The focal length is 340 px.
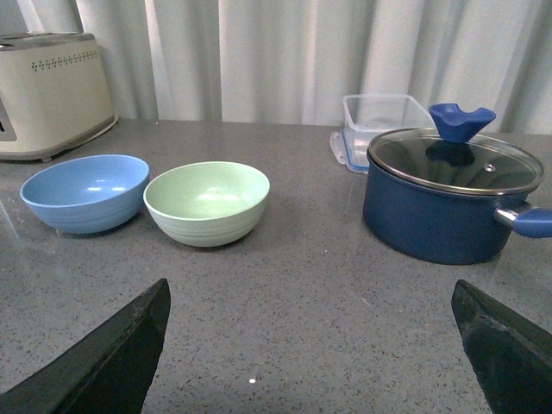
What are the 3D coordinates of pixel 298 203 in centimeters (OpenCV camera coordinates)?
(3.0, -1.1, 46.0)

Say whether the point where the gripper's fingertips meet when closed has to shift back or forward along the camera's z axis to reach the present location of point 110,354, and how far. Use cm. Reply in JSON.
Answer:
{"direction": "back", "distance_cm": 3.0}

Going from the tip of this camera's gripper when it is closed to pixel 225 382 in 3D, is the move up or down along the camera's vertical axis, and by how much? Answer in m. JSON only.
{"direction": "down", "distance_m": 0.097}

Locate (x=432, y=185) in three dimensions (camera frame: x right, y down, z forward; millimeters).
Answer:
(141, -24, 309)

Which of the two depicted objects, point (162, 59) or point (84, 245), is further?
point (162, 59)

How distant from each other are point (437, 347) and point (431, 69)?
0.615 meters

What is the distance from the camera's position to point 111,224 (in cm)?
37.4

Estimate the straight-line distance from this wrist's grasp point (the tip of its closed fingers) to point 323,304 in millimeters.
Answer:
214

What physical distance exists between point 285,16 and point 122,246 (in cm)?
54.8

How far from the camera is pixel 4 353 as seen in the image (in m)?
0.258

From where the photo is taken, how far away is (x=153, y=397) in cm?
23.0

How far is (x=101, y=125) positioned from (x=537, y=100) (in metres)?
0.903

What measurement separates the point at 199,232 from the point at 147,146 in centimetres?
38.0

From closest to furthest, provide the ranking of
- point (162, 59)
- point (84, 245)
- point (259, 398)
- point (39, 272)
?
point (259, 398) < point (39, 272) < point (84, 245) < point (162, 59)

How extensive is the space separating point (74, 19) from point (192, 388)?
781 mm

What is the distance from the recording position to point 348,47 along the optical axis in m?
0.665

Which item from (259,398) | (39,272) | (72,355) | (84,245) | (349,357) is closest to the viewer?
(72,355)

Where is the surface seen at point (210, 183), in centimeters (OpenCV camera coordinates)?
(-8.4, -3.5, 43.3)

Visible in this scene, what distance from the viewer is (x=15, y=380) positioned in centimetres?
24.0

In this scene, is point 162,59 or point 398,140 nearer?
point 398,140

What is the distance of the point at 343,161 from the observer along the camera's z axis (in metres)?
0.569

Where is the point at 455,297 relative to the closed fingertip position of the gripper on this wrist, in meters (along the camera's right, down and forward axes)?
(0.044, 0.003, -0.001)

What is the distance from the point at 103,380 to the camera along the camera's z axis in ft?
0.223

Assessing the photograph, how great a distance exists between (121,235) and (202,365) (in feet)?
0.673

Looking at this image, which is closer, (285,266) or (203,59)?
(285,266)

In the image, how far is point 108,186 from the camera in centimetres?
45.3

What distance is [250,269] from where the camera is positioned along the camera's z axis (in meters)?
0.342
